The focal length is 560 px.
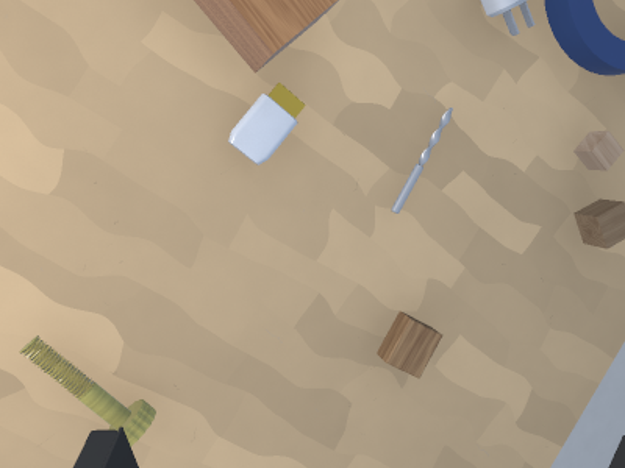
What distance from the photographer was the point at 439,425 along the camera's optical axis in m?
0.392

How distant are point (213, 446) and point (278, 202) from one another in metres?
0.157

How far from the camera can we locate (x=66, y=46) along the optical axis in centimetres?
30.9

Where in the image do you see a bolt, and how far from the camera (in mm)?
[91,392], 319 mm

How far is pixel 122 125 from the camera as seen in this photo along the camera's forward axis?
1.052 feet

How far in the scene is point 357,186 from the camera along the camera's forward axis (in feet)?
1.162

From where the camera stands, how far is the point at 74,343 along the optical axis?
33.2cm

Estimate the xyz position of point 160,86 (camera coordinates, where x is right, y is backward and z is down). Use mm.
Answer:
(-84, -322, -83)

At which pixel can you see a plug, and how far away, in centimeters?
(266, 124), 32.3 centimeters

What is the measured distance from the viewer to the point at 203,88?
0.327 metres

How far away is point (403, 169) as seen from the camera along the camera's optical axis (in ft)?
1.179

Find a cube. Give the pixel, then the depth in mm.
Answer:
[603, 223], 370 mm

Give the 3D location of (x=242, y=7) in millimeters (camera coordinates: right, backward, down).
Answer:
(-31, -257, -104)

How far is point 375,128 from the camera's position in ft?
1.153
